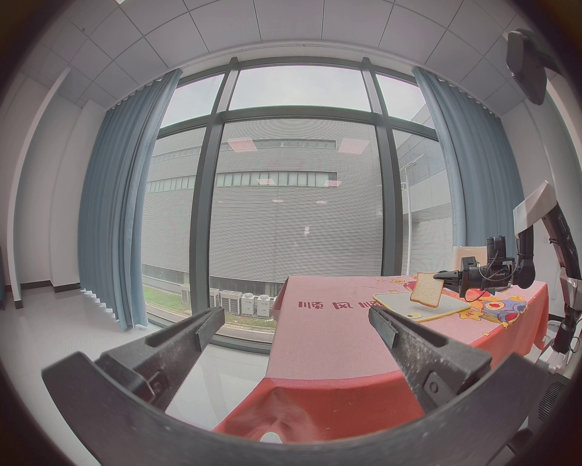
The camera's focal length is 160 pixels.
### Calculate the distance from the surface at (181, 285) to the surface at (152, 257). Give it in centimetres. No need to be exact.
43 cm.

### Can you tell how far the surface at (271, 119) is from the camera? Give it in centimetres. No need to be exact.
122 cm.

### So how far away from us is the surface at (181, 285) in this picture? Give it in centimetres. No need to be exact.
118 cm.

### Tell me the distance from the camera to the surface at (388, 117). Give it in centimetres. No need to be exact.
103 cm.

### How far back from the lens is the surface at (371, 151)? Give it in centimetres. No need to be exact.
116 cm.

### How far off is the surface at (152, 257) from whoever took this picture? Give it in centimetres. No need to be exact.
121 cm.

### Looking at this photo, what's the depth of the surface at (257, 260)? Give it in centimetres. No need to be exact.
118 cm.

### Check whether the distance from the camera to the surface at (361, 141) is below 170 cm.
Yes.

